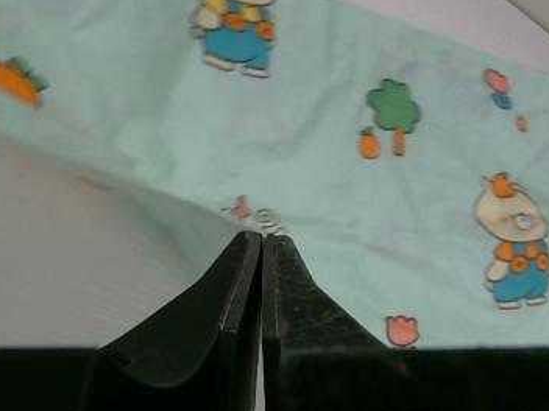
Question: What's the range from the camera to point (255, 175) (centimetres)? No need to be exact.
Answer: Around 39 centimetres.

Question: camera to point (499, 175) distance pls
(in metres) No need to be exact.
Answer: 0.51 metres from the camera.

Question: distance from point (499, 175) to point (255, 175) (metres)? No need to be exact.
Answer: Somewhere around 0.24 metres.

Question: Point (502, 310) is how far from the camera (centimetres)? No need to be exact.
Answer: Approximately 49 centimetres.

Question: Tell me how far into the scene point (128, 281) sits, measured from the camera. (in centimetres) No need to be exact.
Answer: Estimated at 35 centimetres.

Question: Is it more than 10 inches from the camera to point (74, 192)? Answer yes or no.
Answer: Yes.

